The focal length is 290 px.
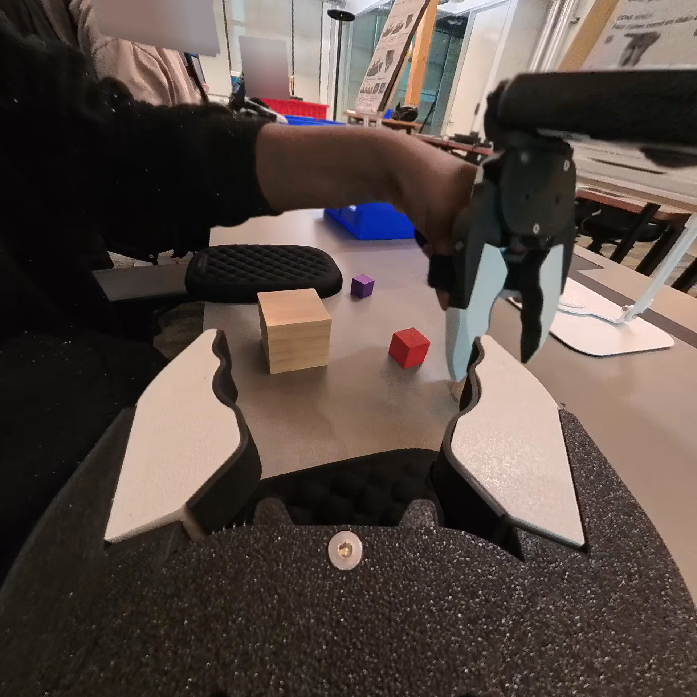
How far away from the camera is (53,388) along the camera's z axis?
0.203m

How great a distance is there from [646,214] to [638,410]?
1517 millimetres

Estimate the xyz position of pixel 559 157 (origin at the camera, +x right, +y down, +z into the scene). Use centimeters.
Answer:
(12.8, -11.6, 17.7)

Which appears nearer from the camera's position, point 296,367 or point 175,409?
point 175,409

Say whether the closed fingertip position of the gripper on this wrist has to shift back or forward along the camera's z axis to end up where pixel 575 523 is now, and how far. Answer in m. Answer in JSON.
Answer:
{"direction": "back", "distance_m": 0.086}

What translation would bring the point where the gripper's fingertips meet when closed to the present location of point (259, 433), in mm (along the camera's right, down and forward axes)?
(-62, 69, 60)

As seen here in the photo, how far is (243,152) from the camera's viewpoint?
0.237m

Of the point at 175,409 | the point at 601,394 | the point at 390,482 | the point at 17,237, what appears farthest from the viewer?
the point at 601,394

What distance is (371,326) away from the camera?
1.046 ft

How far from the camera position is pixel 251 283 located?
1.056ft

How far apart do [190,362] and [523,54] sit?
687.3 cm

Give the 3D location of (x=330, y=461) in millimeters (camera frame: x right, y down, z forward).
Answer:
(-12, 75, 193)

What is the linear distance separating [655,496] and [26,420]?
1.363ft

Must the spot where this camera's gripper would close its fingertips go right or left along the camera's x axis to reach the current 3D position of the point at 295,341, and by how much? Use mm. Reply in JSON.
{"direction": "left", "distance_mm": 42}

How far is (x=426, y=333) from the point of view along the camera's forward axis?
320mm

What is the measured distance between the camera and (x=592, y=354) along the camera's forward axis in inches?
12.64

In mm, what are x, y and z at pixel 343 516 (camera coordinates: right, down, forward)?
(-3, 87, 151)

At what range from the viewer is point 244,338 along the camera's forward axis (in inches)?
11.02

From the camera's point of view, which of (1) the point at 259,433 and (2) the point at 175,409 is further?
(1) the point at 259,433

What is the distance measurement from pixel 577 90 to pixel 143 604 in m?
0.233

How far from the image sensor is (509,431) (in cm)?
7.6

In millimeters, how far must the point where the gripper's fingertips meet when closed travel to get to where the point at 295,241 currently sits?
389

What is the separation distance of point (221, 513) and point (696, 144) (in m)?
0.202

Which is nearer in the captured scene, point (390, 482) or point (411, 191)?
point (390, 482)

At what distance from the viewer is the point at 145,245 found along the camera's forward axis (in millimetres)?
281

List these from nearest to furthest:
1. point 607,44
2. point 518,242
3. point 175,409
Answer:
1. point 175,409
2. point 518,242
3. point 607,44

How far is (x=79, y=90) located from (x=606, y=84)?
13.67 inches
